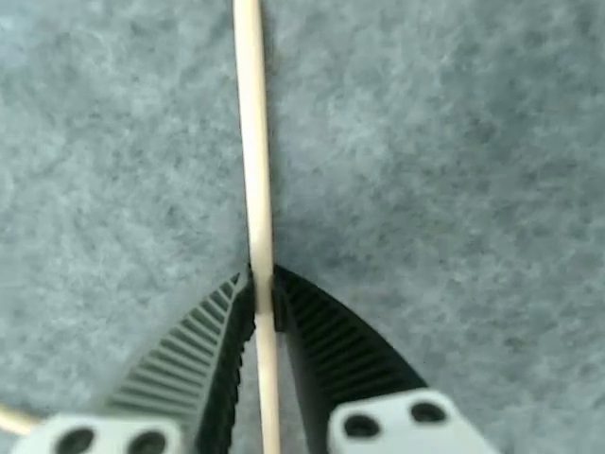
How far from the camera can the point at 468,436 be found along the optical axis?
0.069 metres

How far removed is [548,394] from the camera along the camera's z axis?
0.155m

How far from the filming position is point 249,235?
12.6 centimetres

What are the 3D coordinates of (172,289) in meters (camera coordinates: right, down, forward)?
(-0.037, 0.020, 0.133)

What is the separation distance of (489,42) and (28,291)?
14.6 cm

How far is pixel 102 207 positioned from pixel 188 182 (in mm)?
27

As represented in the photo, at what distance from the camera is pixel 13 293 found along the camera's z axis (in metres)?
0.130

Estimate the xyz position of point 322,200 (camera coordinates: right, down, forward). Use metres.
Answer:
(0.008, -0.007, 0.126)

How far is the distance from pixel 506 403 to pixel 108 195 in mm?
153

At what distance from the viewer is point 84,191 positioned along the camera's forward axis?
121mm

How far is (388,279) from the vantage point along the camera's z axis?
0.139 metres

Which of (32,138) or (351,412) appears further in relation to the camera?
(32,138)

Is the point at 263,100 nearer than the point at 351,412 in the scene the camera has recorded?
No

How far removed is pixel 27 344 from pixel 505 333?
0.156 metres

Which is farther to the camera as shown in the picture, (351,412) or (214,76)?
(214,76)

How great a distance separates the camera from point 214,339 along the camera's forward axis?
0.097m

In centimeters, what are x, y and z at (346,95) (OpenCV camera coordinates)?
(1.4, -3.4, 11.5)

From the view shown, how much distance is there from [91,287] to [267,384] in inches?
2.47

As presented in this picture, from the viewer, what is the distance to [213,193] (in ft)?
0.393

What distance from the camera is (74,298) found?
134 mm

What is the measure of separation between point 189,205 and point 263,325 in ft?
0.138
